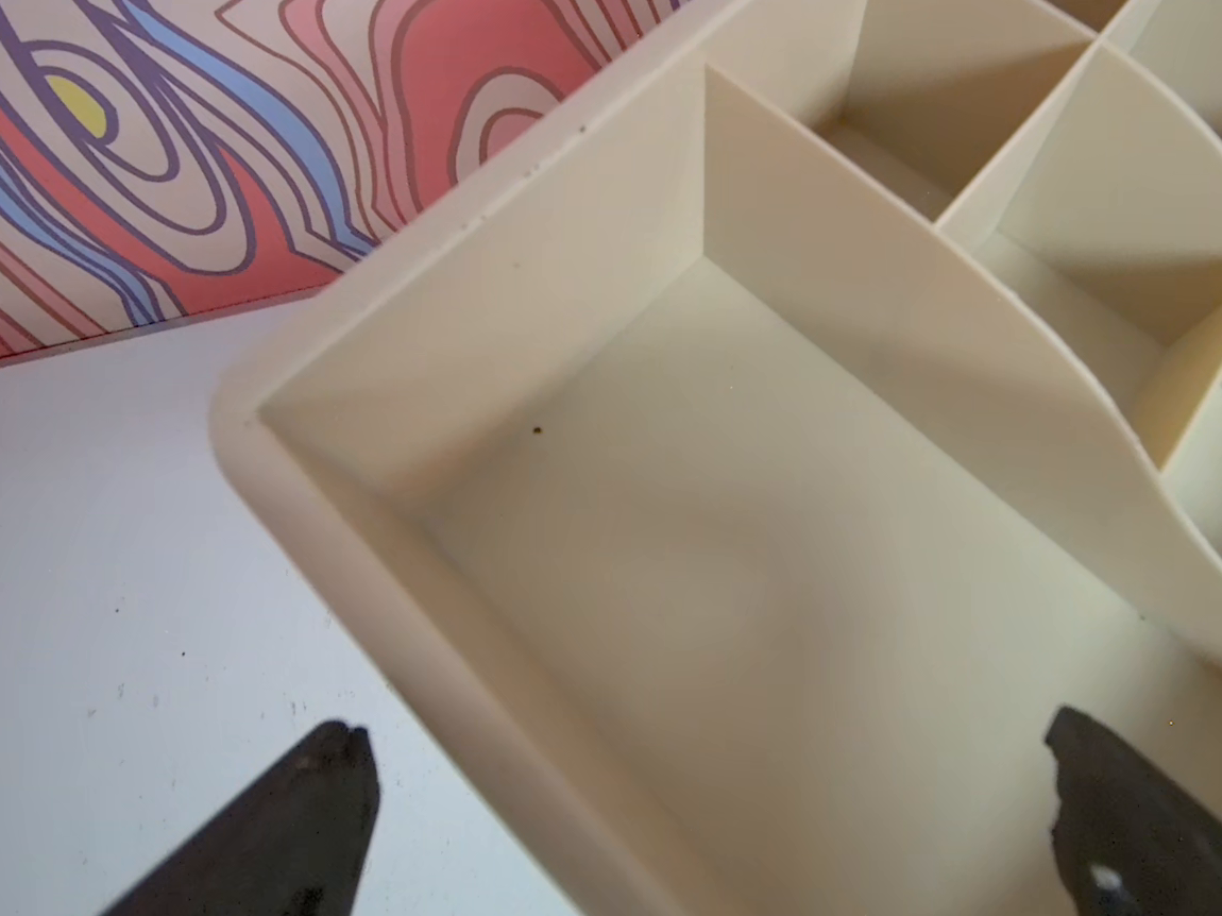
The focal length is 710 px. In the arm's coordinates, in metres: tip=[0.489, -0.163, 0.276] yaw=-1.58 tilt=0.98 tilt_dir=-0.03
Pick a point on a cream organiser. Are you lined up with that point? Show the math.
Cream organiser: pixel (781, 414)
Spot straight below the gripper: (698, 766)
Gap right in the picture ≈ 0.017 m
Gap up in the picture ≈ 0.060 m
Picture right, in the arm's axes = (cos(yaw), sin(yaw)) = (cos(-1.58), sin(-1.58)) = (-0.009, -1.000)
Picture up, in the arm's axes = (-sin(yaw), cos(yaw)) = (1.000, -0.009)
Move = gap right × picture right + gap up × picture up = 0.017 × (-0.009, -1.000) + 0.060 × (1.000, -0.009) = (0.060, -0.018) m
Target = tip + move = (0.489, -0.163) + (0.060, -0.018) = (0.549, -0.181) m
Distance to move = √(0.060² + (-0.018)²) = 0.063 m
Lined up (within 0.02 m)? 0.063 ≥ 0.02, so no
